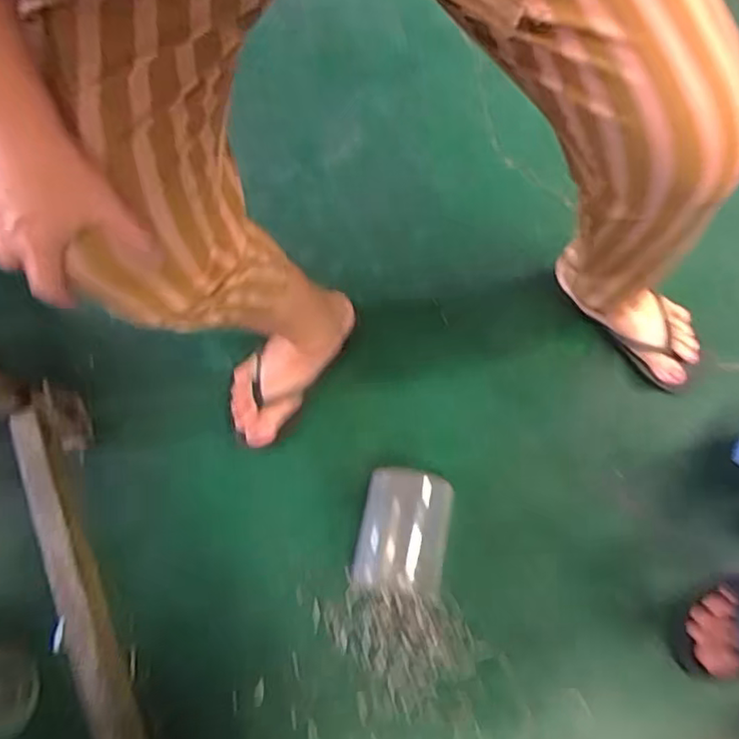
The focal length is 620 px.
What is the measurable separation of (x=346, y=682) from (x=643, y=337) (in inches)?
22.31

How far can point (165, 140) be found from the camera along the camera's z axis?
49.0cm

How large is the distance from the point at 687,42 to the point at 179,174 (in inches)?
14.50

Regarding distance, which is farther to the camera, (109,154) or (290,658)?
(290,658)

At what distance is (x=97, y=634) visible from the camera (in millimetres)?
658

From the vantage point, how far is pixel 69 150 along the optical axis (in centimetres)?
43.9

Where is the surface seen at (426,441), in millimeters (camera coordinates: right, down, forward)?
(82, 97, 812)

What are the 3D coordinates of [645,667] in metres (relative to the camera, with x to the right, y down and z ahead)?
(0.324, 0.352, 0.650)

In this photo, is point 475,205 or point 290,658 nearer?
point 290,658

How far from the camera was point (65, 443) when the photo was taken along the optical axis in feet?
2.60

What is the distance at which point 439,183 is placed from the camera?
973 millimetres

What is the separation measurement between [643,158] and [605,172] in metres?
0.05

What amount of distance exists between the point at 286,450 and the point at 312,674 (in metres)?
0.28

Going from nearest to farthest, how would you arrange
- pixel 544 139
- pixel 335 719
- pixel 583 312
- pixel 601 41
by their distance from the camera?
pixel 601 41, pixel 335 719, pixel 583 312, pixel 544 139

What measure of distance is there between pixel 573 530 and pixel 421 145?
637 millimetres

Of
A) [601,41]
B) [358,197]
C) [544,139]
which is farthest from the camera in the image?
[358,197]

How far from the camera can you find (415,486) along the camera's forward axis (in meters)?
0.73

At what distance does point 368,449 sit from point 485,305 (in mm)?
260

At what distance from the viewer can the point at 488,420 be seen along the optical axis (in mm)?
803

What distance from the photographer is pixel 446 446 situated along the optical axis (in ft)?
2.64

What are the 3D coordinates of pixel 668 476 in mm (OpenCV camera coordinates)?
(377, 135, 710)

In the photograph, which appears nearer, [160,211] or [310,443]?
[160,211]

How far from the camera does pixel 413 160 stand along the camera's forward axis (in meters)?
1.00
